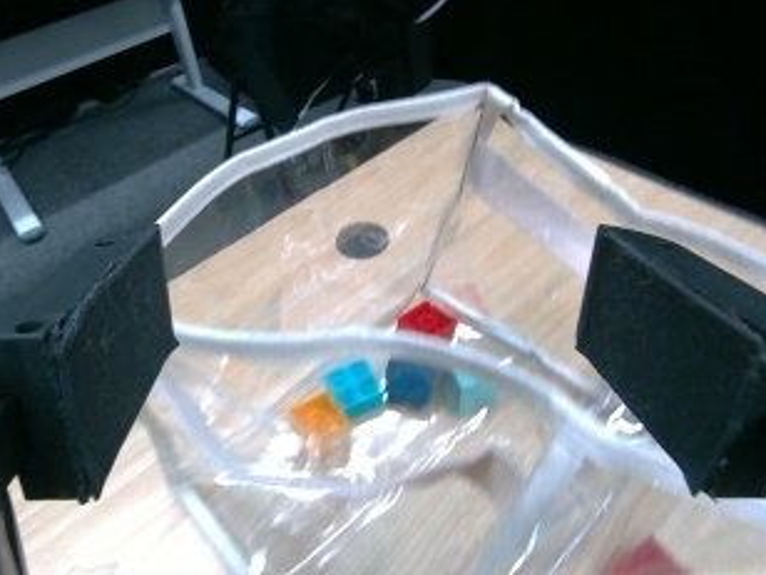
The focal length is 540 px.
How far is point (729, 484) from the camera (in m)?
0.068
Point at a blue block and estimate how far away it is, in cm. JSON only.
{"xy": [351, 382], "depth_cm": 37.2}
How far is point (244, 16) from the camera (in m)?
0.984
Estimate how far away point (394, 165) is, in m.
0.573
